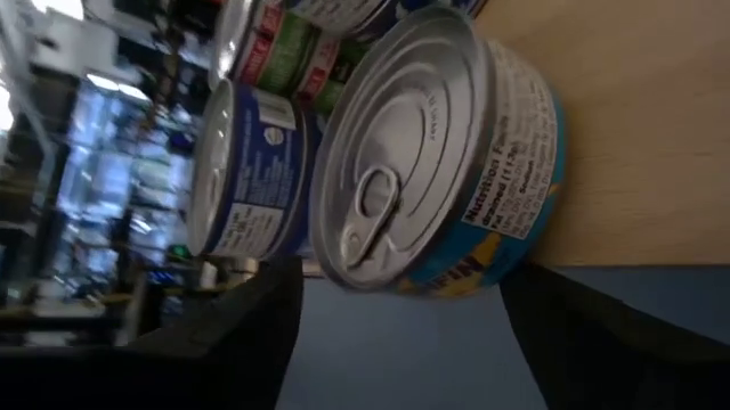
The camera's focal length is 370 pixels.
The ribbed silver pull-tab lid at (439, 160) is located 3.7 cm from the end effector's fingertips.
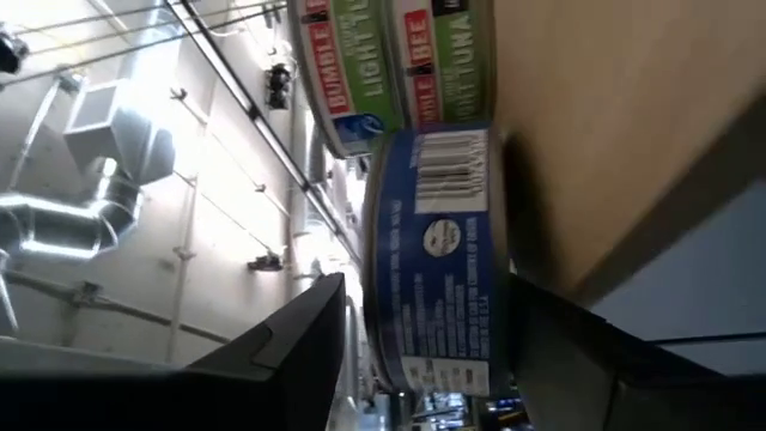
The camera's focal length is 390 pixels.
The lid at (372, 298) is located 1.7 cm from the end effector's fingertips.
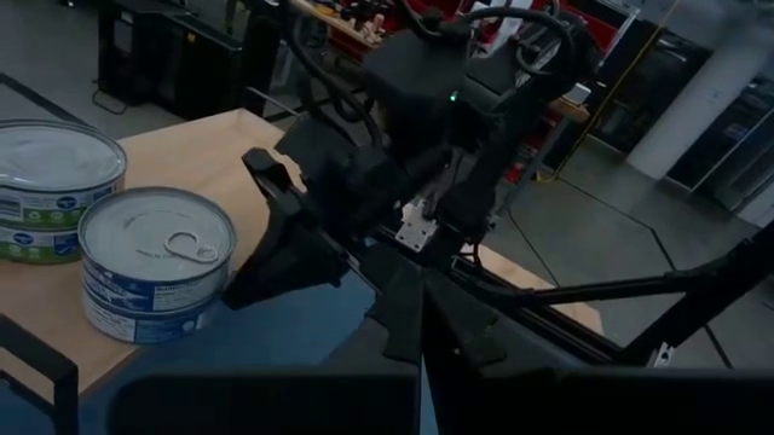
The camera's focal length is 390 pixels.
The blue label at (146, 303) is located 19.3 cm from the end effector's fingertips.
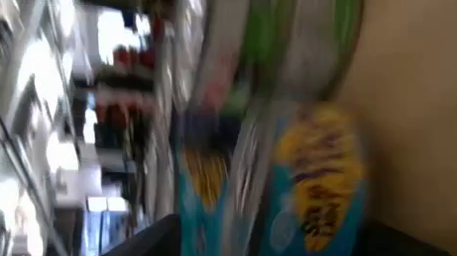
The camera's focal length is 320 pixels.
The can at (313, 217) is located 2.1 cm from the end effector's fingertips.
